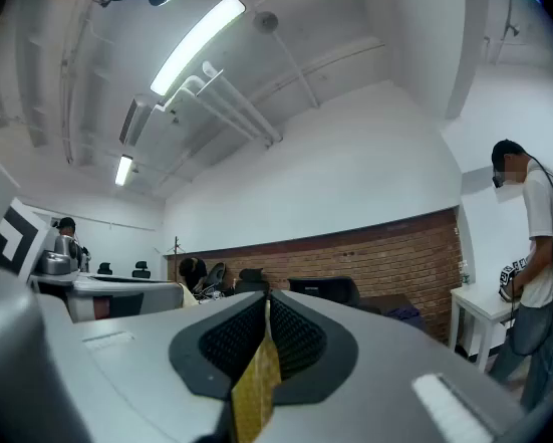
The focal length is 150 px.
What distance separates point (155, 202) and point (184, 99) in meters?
3.427

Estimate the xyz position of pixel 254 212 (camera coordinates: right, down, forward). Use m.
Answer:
(-0.294, -0.120, 1.993)

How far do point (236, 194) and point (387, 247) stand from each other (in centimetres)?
205.1

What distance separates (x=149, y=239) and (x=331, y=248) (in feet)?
14.647

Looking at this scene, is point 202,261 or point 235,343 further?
point 202,261

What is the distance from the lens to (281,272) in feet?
5.872

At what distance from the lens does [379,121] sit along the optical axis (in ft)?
4.194

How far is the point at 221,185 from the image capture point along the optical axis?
8.205 feet

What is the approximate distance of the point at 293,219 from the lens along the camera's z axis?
167.7 cm

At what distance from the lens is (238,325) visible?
0.078m

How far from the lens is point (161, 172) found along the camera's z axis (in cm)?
266.2

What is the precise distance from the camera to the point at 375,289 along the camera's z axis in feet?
4.052

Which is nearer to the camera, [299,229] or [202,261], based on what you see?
[299,229]

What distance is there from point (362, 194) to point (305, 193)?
23.52 inches

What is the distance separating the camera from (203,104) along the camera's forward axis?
4.074 ft

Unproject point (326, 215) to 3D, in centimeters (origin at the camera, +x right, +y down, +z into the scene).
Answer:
(50.6, -5.9, 148.7)

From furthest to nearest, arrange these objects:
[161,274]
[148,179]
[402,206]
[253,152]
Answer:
[161,274] → [148,179] → [253,152] → [402,206]

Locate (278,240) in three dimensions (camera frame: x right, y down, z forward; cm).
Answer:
(2.3, 22.1, 174.0)

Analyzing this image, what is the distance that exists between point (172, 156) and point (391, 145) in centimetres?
340.0

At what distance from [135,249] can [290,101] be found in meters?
4.678

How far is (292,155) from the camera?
5.939 ft

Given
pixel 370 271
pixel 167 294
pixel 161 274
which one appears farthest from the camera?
pixel 161 274

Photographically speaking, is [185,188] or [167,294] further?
[185,188]
